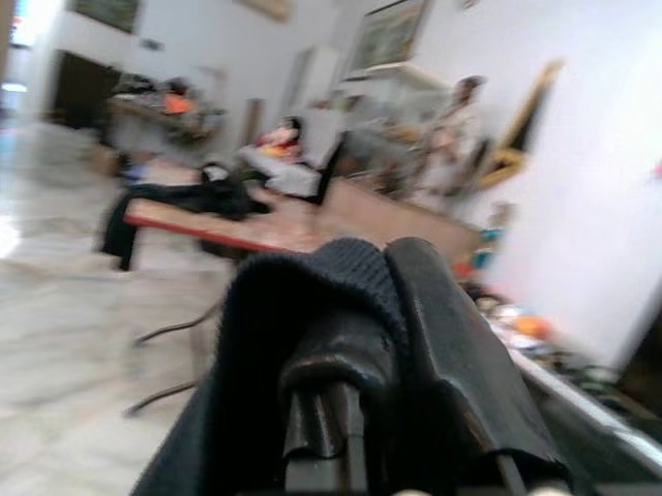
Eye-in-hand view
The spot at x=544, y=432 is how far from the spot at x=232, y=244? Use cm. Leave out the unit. 93.4
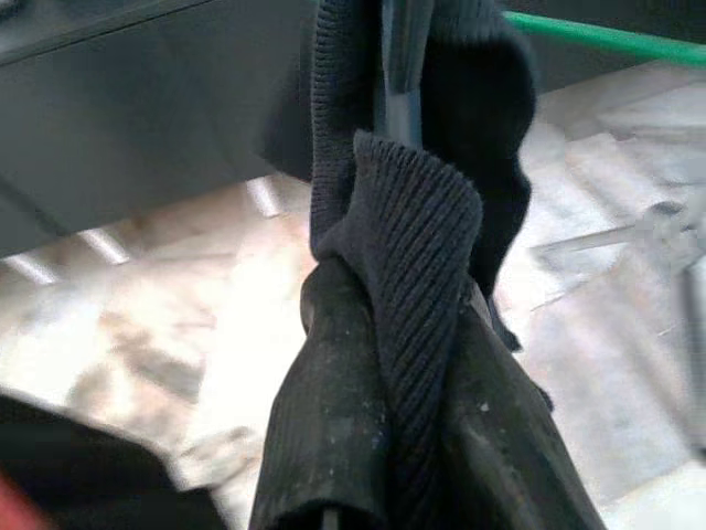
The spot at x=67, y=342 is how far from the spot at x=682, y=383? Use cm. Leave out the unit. 120.0
